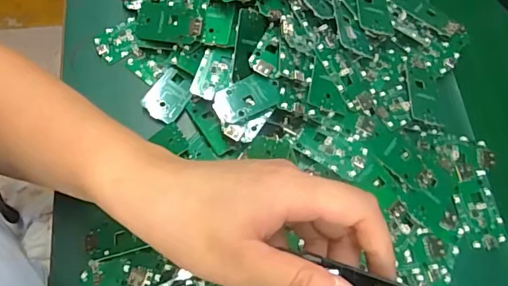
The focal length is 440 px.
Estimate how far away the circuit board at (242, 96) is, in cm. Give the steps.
Opposite edges: (217, 116), (276, 85)
Physical size ~ 5.3 cm
Size in the image = sqrt((276 - 217)**2 + (116 - 85)**2) = 67 px
Depth = focal length * physical size / size in the image = 440 * 5.3 / 67 = 34.8 cm
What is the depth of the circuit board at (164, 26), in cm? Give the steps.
Opposite edges: (135, 19), (202, 27)
Physical size ~ 5.7 cm
Size in the image = sqrt((202 - 135)**2 + (27 - 19)**2) = 67 px
Depth = focal length * physical size / size in the image = 440 * 5.7 / 67 = 37.4 cm
